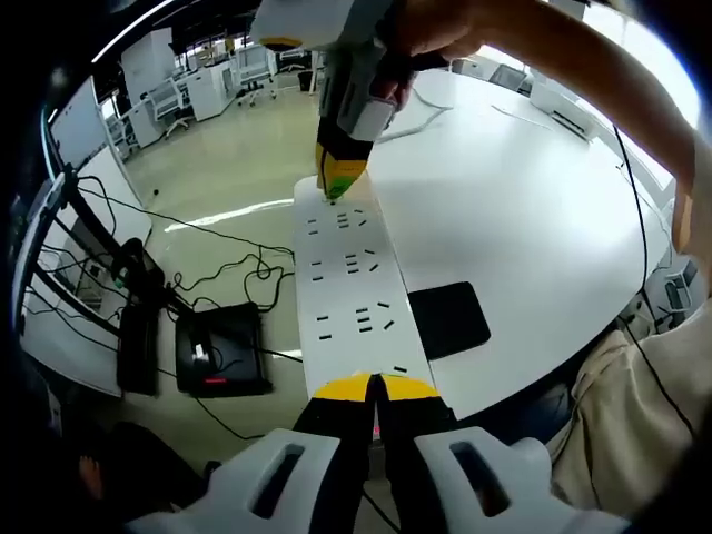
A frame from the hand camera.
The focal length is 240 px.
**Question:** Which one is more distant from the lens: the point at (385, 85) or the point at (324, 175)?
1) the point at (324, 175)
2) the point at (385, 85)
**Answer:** 1) the point at (324, 175)

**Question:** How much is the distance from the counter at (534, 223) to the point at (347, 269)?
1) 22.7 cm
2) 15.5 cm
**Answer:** 1) 22.7 cm

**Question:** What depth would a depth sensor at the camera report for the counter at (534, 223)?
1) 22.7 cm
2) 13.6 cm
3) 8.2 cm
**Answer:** 1) 22.7 cm

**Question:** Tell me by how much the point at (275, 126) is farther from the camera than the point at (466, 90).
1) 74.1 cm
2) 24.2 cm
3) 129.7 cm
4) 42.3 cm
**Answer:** 3) 129.7 cm

